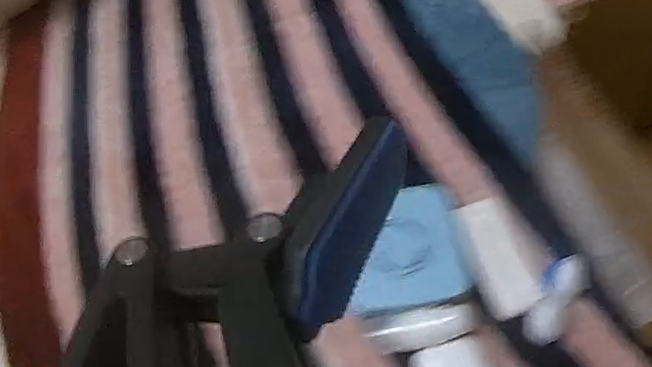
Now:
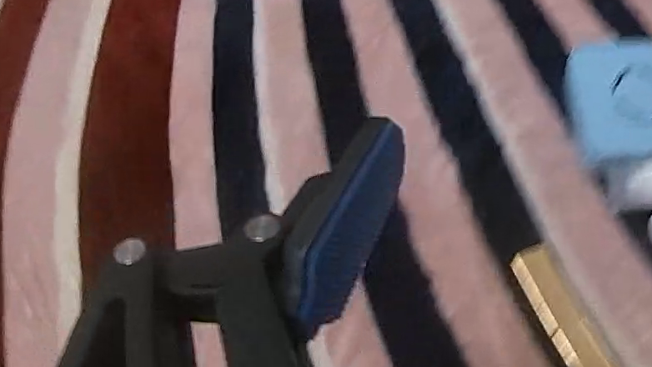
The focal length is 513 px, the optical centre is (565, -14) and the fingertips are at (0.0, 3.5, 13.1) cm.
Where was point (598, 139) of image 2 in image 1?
[361, 293]
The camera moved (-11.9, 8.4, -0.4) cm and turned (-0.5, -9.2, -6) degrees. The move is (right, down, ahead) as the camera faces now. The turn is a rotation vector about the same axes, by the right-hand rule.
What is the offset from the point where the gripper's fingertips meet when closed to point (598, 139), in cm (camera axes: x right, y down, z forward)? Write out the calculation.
In image 1: (361, 293)
Lens distortion: too large to triangulate
Depth by eye ≈ 26.7 cm
Right of the camera ≈ 1.8 cm
Down from the camera ≈ 8.2 cm
Offset = (right, down, depth) − fingertips = (1.8, 8.2, 26.7) − (0.0, 3.5, 13.1) = (1.8, 4.7, 13.6) cm
Is that point where the fingertips would close? no
